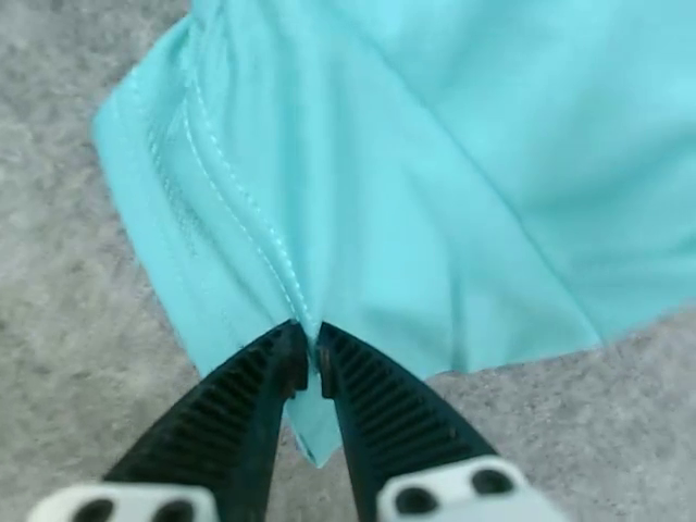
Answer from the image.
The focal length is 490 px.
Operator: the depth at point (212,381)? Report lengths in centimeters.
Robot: I'd estimate 10.1 cm.
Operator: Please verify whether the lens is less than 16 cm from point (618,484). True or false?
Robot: False.
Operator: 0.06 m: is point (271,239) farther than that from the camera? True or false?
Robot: True.
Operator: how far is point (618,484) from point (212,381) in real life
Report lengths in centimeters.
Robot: Close to 19.9 cm.
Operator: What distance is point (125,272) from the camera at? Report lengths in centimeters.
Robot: Point (125,272) sits about 13.4 cm away.
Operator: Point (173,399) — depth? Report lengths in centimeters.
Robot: About 15.2 cm from the camera.
